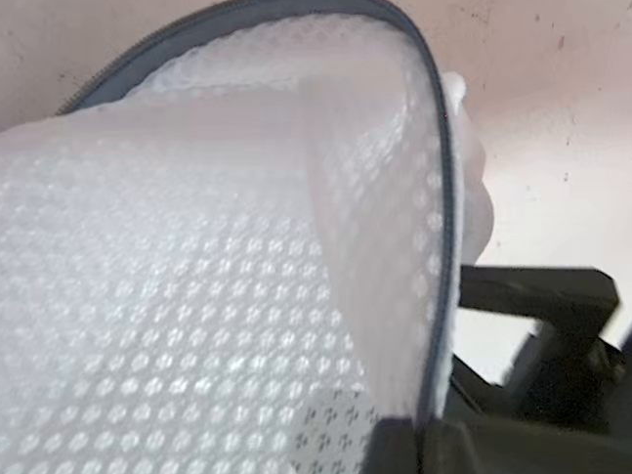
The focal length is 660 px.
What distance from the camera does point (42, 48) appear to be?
17.3cm

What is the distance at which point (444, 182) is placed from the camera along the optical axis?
0.106 m

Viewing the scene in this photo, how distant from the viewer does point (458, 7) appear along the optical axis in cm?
25.2

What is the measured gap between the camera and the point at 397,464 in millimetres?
89

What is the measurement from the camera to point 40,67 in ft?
0.574

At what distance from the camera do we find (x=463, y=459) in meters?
0.089
